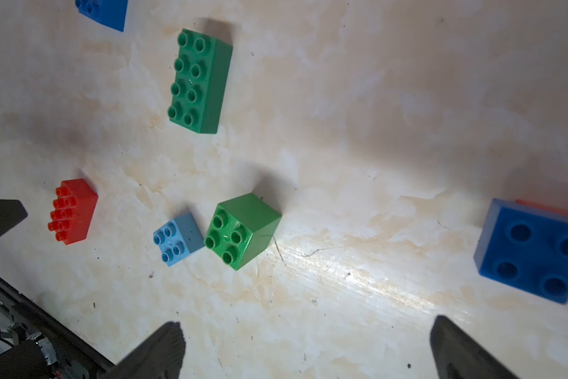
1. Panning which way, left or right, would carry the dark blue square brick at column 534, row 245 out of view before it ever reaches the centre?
left
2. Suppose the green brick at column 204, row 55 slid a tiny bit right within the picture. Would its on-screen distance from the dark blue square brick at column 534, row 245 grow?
no
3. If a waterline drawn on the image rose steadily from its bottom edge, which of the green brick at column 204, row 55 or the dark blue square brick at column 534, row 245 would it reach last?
the green brick
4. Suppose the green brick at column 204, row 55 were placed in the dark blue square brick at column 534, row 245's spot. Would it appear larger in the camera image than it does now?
yes
